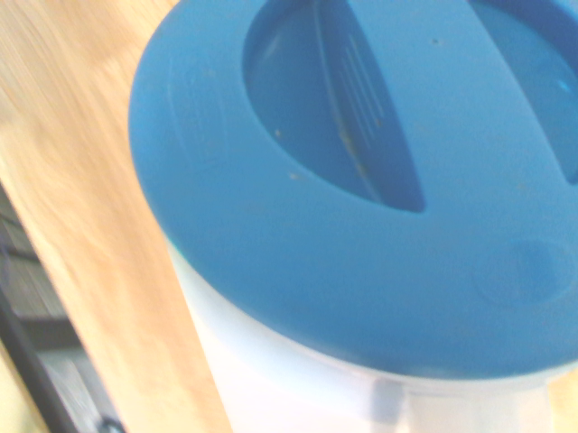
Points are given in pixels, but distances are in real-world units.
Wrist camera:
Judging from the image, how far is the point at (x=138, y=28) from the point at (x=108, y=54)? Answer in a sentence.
It comes to 31 millimeters.
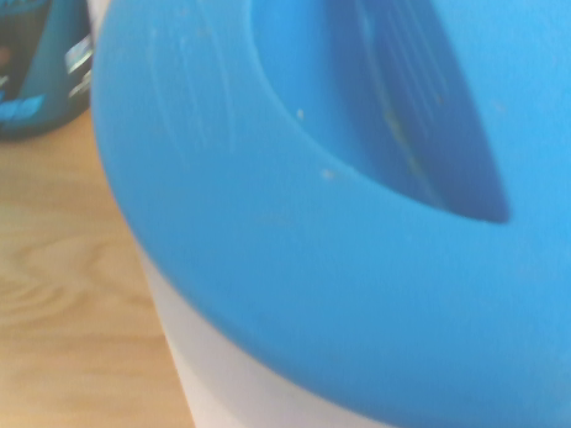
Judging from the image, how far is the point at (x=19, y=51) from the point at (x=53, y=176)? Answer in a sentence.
It comes to 76 millimeters.
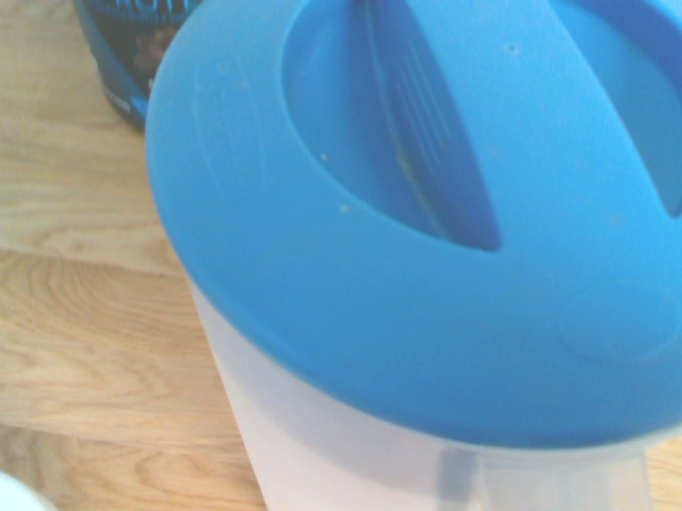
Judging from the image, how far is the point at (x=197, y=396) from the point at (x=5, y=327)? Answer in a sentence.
It comes to 115 millimeters.
